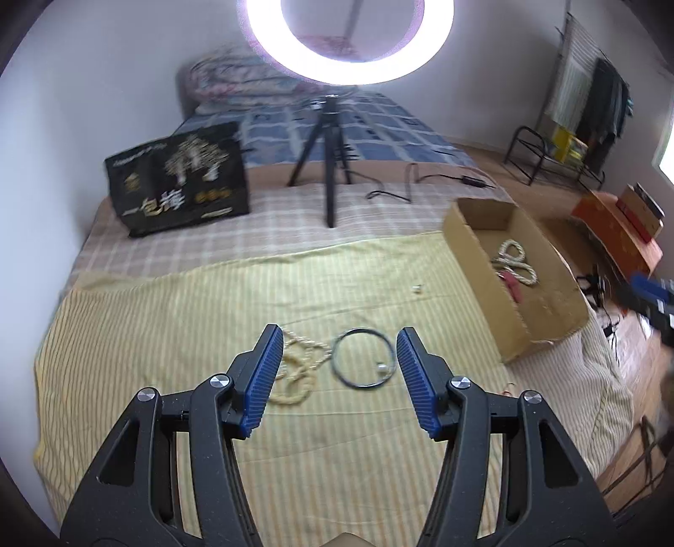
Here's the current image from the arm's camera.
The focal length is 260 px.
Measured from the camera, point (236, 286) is 30.3cm away.
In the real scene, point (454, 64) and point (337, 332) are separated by 186.1cm, point to point.
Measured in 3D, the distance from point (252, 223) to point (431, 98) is 167.1cm.
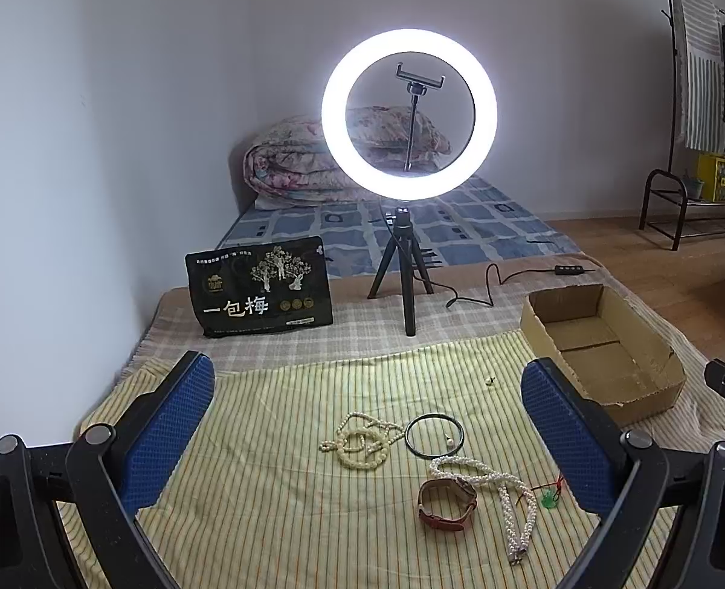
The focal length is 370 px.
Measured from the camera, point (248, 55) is 138.4cm away.
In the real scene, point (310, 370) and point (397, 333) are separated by 15.9cm, point to point.
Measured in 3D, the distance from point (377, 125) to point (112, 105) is 89.7cm.
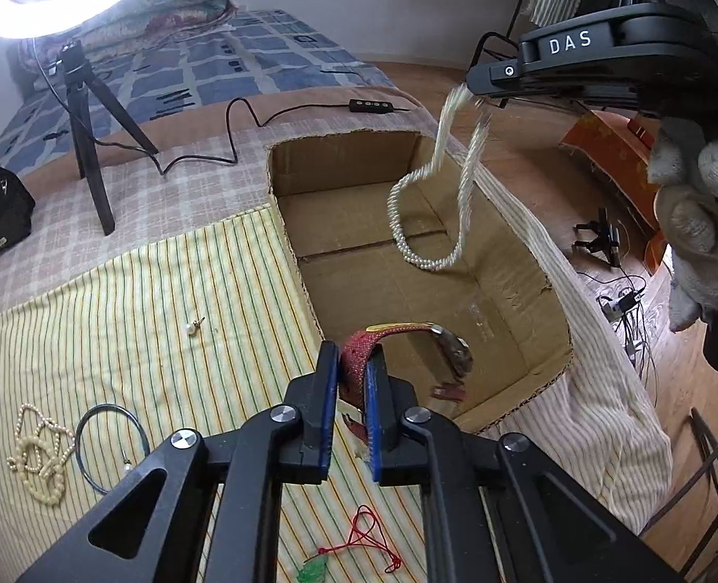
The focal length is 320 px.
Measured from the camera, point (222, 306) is 23.2cm away.
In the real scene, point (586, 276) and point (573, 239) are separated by 15.5cm, point to point.
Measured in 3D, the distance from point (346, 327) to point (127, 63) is 92.3cm.
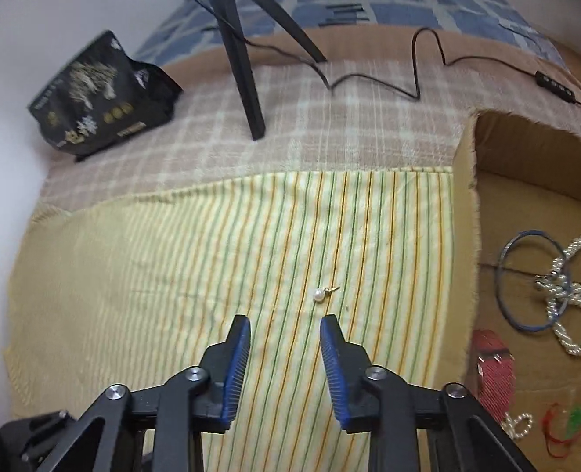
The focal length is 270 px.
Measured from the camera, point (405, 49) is 24.7cm away.
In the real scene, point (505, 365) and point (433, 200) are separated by 12.8cm, point to point.
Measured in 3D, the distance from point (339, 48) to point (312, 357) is 33.2cm.
